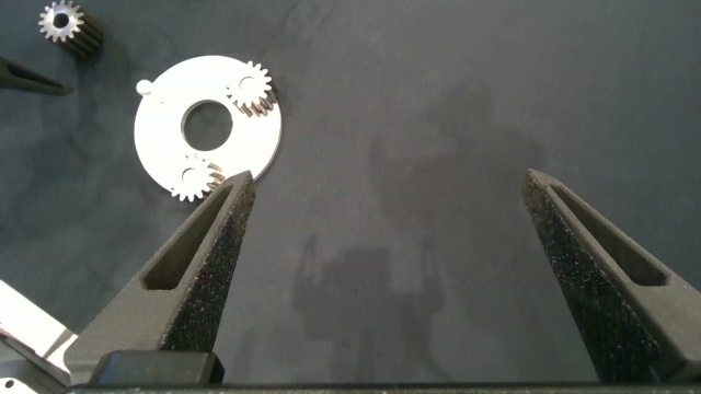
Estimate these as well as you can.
(1) Please estimate how far the surface at (90,38) lies from the surface at (527,72).
[A] 42.2 centimeters
[B] 25.2 centimeters
Solution: A
(2) Please compute the straight-line distance between the surface at (395,174) and the surface at (541,102).
[A] 15.3 centimeters
[B] 10.6 centimeters
Solution: A
(3) The surface at (395,174) closer than 49 centimeters to the lens?
[A] Yes
[B] No
Solution: A
(4) the depth at the surface at (90,38)?
[A] 34.2 centimeters
[B] 95.2 centimeters
[C] 57.0 centimeters
[D] 158.8 centimeters
Solution: A
(5) Tell me if the surface at (125,357) is farther away than the surface at (541,102).
[A] No
[B] Yes
Solution: A
(6) what is distance of the surface at (527,72) to the camera
[A] 47.0 centimeters
[B] 92.4 centimeters
[C] 65.9 centimeters
[D] 33.6 centimeters
Solution: D
(7) The surface at (317,222) — depth?
[A] 20.3 centimeters
[B] 52.1 centimeters
[C] 12.7 centimeters
[D] 32.5 centimeters
Solution: D
